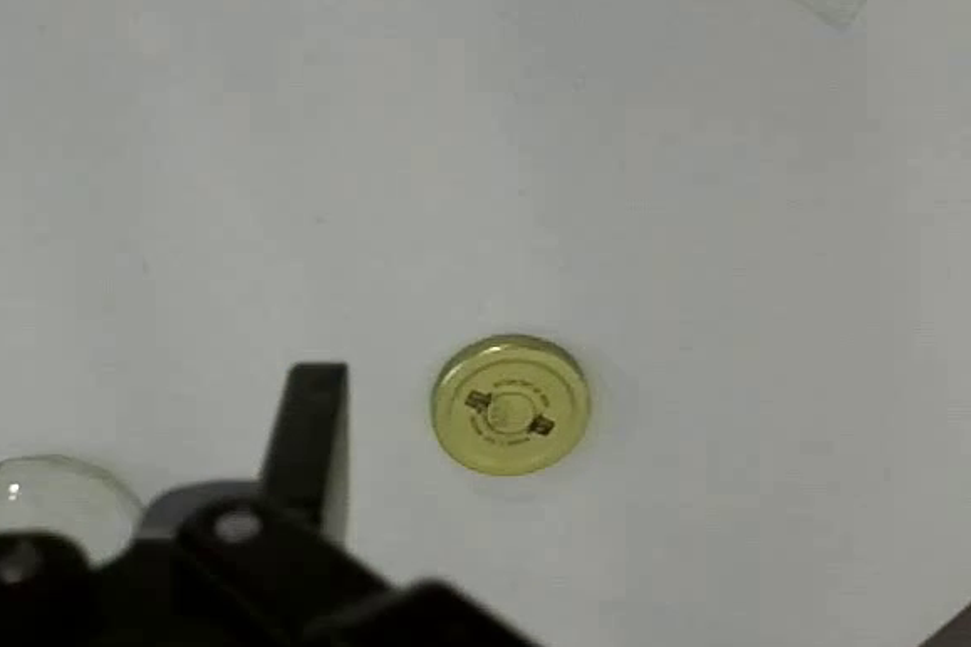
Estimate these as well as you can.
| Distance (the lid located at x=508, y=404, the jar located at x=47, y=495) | 19.7 centimetres |
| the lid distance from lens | 52.3 centimetres |
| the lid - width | 6.8 centimetres |
